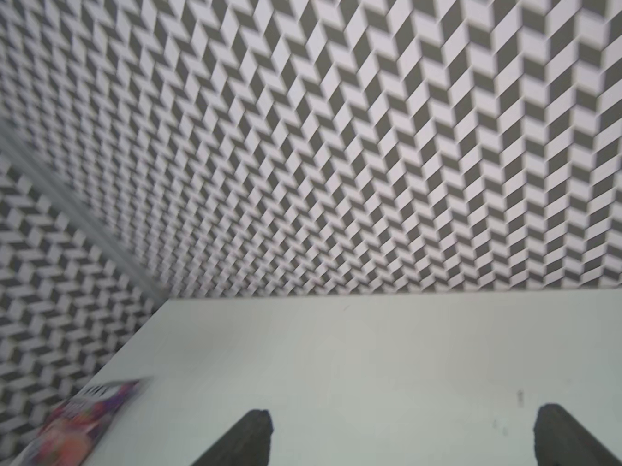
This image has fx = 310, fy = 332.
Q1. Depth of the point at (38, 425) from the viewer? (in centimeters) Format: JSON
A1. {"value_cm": 68.0}

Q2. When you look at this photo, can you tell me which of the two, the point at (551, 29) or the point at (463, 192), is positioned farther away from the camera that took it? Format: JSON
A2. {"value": "point at (463, 192)"}

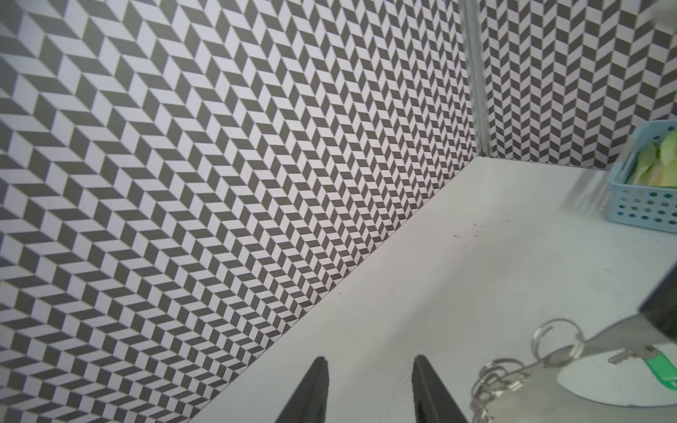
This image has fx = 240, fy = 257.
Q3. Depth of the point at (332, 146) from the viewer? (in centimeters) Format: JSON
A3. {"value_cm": 47.8}

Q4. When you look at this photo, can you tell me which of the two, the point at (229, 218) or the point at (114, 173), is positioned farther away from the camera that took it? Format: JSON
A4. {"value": "point at (229, 218)"}

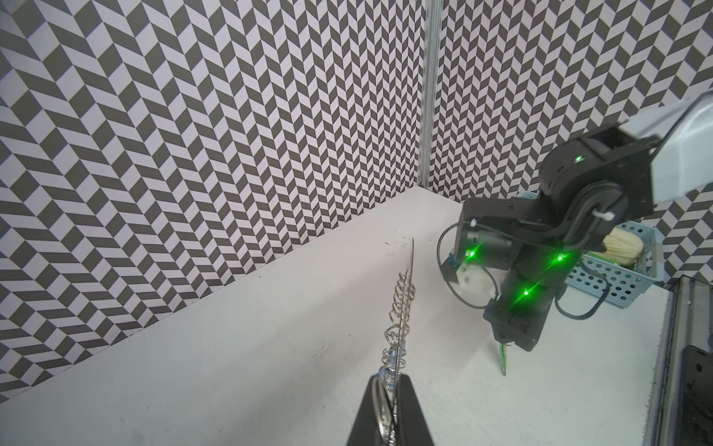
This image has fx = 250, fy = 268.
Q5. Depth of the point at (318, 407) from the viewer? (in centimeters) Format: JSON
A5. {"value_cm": 36.1}

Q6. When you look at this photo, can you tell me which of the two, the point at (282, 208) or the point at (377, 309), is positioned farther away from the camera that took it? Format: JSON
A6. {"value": "point at (282, 208)"}

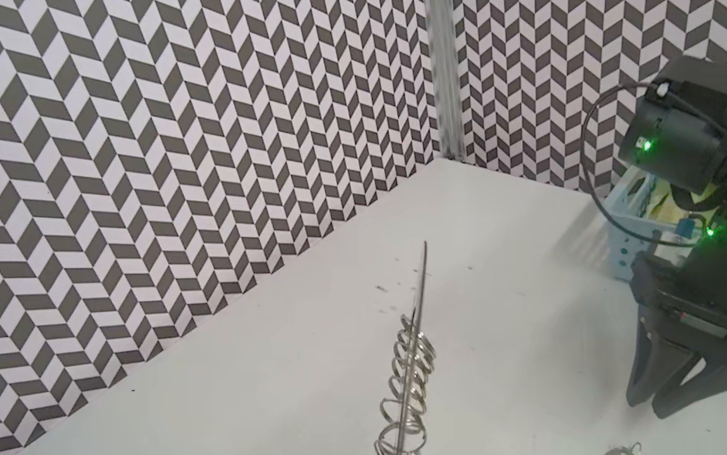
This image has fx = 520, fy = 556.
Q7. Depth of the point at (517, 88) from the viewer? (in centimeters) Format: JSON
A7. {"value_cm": 77.2}

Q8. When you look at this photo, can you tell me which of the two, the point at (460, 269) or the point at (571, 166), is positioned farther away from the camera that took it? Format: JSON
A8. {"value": "point at (571, 166)"}

